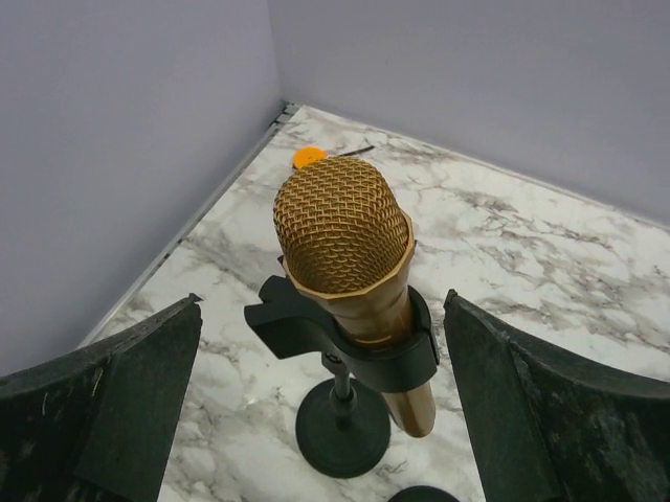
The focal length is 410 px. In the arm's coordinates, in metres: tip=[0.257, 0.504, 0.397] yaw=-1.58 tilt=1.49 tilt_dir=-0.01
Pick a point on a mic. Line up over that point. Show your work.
Mic: pixel (345, 235)
Spot straight below the gripper: (321, 307)
Offset right in the image ≈ 0.009 m
Offset up in the image ≈ 0.008 m
Image right, in the arm's axes = (cos(yaw), sin(yaw)) = (cos(-1.58), sin(-1.58)) = (-0.009, -1.000)
Image up, in the arm's axes = (-sin(yaw), cos(yaw)) = (1.000, -0.009)
Move = offset right × image right + offset up × image up = 0.009 × (-0.009, -1.000) + 0.008 × (1.000, -0.009) = (0.008, -0.009) m
Target = tip + move = (0.257, 0.504) + (0.008, -0.009) = (0.265, 0.495) m
Length of the move = √(0.008² + (-0.009)²) = 0.012 m
Lined up before moving (within 0.02 m)? 0.012 < 0.02, so yes
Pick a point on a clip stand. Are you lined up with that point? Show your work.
Clip stand: pixel (342, 424)
Spot straight below the gripper: (321, 307)
Offset right in the image ≈ 0.008 m
Offset up in the image ≈ 0.042 m, after correcting for the viewing angle (in raw pixels, the point is below the landing spot)
Image right, in the arm's axes = (cos(yaw), sin(yaw)) = (cos(-1.58), sin(-1.58)) = (-0.009, -1.000)
Image up, in the arm's axes = (-sin(yaw), cos(yaw)) = (1.000, -0.009)
Move = offset right × image right + offset up × image up = 0.008 × (-0.009, -1.000) + 0.042 × (1.000, -0.009) = (0.042, -0.008) m
Target = tip + move = (0.257, 0.504) + (0.042, -0.008) = (0.299, 0.496) m
Length of the move = √(0.042² + (-0.008)²) = 0.043 m
Lined up (within 0.02 m)? 0.043 ≥ 0.02, so no
